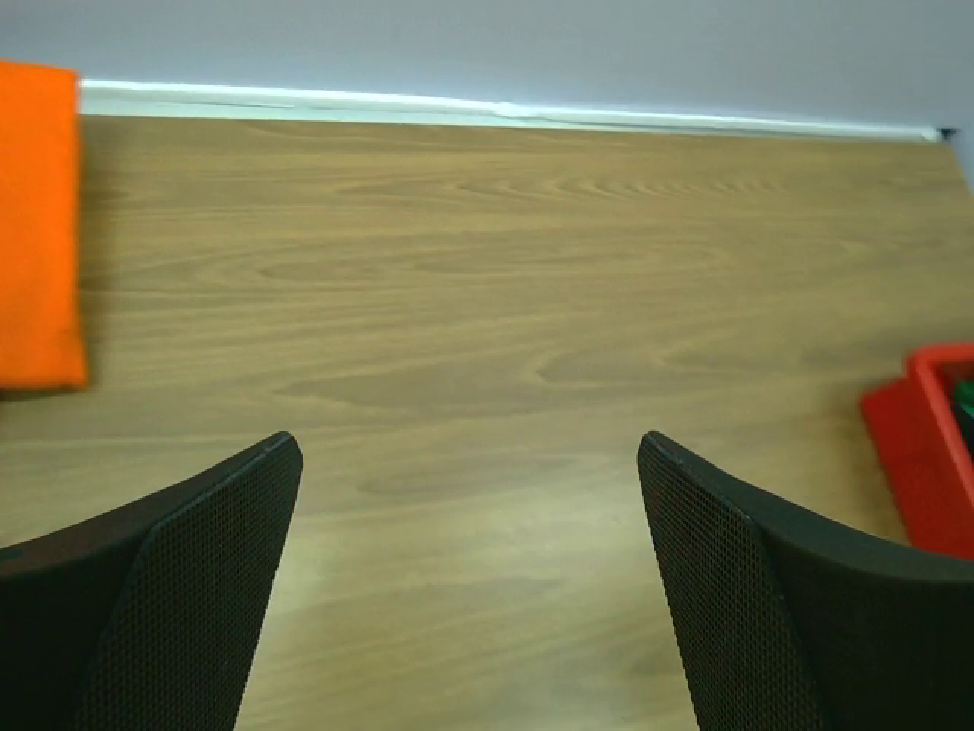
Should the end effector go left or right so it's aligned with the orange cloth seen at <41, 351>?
left
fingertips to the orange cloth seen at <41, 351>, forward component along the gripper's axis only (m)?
0.155
